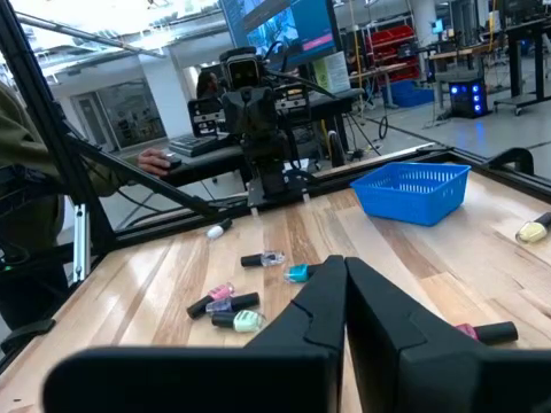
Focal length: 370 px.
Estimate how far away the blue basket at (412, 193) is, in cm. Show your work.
Actual size ≈ 16.1 cm
Edge pixels: (354, 191), (463, 196)
Size in pixels = sqrt((463 - 354)^2 + (196 - 191)^2) = 109 px
Depth = focal length * actual size / size in pixels = 370 * 16.1 / 109 = 54.7 cm
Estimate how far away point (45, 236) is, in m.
0.813
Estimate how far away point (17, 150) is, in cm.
75.6
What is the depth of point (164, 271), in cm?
59.2
